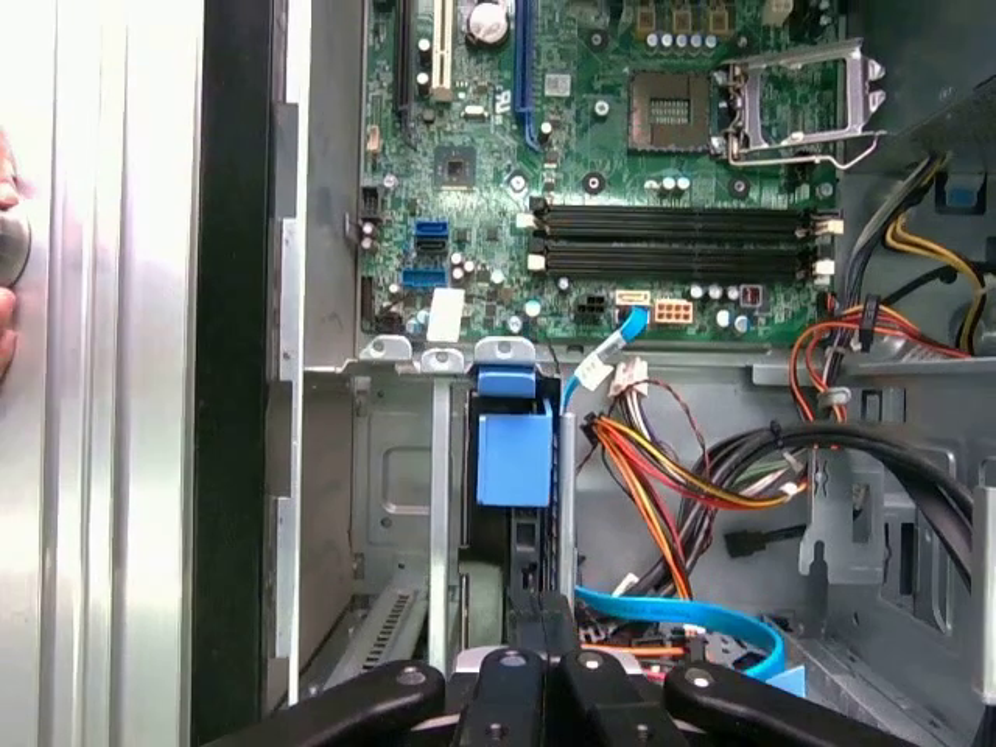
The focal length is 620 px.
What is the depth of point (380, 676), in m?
0.10
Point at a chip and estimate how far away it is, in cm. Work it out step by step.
Position in the image: (669, 101)
Edges: (669, 73), (669, 151)
Span in pixels = 151 − 73 = 78 px
True span ≈ 4.1 cm
Distance from the camera = focal length × true span ÷ span in pixels = 620 × 4.1 ÷ 78 = 32.6 cm
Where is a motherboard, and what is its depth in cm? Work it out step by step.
Position in the image: (551, 175)
Edges: (363, 172), (834, 172)
Span in pixels = 834 − 363 = 471 px
True span ≈ 24.3 cm
Distance from the camera = focal length × true span ÷ span in pixels = 620 × 24.3 ÷ 471 = 32.0 cm
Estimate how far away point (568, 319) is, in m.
0.32
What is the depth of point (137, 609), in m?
0.34
